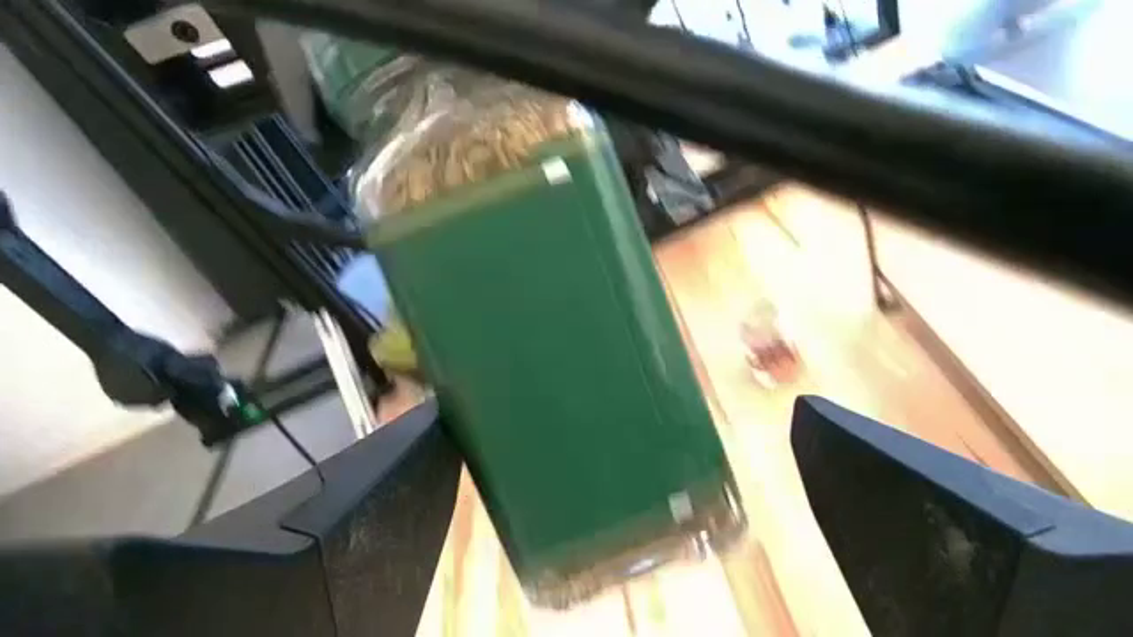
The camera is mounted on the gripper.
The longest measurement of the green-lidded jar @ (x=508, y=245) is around 8.3 centimeters.
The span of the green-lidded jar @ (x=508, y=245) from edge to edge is 4.1 centimeters.
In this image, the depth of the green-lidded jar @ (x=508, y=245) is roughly 9.0 centimeters.
